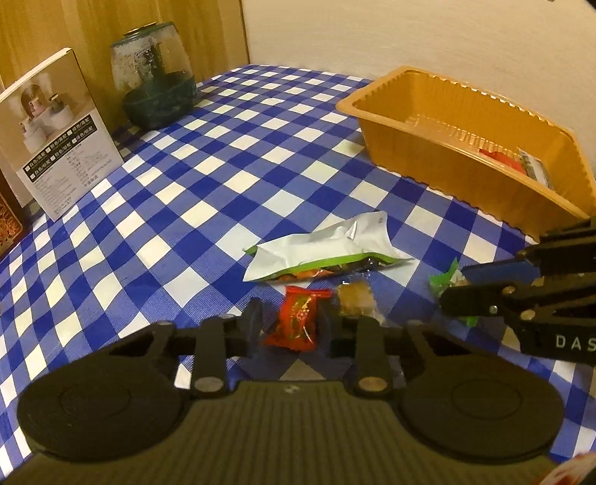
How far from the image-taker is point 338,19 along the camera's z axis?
1.244 feet

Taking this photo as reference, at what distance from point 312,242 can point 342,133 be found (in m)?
0.188

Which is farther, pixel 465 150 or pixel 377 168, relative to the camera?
pixel 377 168

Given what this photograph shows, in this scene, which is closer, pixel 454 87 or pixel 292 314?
pixel 292 314

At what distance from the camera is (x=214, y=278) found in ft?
0.649

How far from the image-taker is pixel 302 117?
0.345 metres

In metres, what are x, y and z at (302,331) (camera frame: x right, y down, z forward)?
(0.003, 0.047, 0.142)

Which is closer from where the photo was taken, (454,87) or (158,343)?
(158,343)

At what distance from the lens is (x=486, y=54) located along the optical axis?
27.4cm

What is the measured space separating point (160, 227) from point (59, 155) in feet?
0.598

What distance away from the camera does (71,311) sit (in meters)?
0.181

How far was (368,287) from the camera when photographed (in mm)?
176

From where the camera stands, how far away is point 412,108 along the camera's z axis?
0.332 meters

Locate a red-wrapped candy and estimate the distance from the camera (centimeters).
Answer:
[298,323], 14.4 centimeters

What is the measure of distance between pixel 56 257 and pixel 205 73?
1.518 feet

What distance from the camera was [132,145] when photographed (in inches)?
13.80

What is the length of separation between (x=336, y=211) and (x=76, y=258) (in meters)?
0.261

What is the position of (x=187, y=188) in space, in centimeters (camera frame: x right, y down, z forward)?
(-11.3, -5.5, 26.8)
